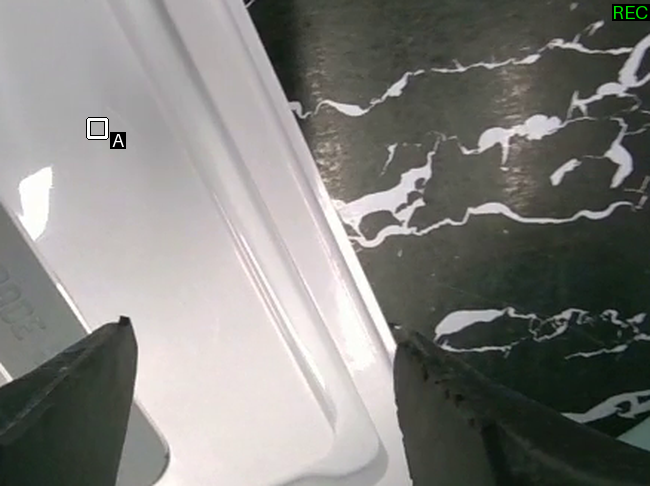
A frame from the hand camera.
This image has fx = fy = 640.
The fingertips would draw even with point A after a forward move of 0.074 m.
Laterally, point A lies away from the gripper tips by 0.049 m left.
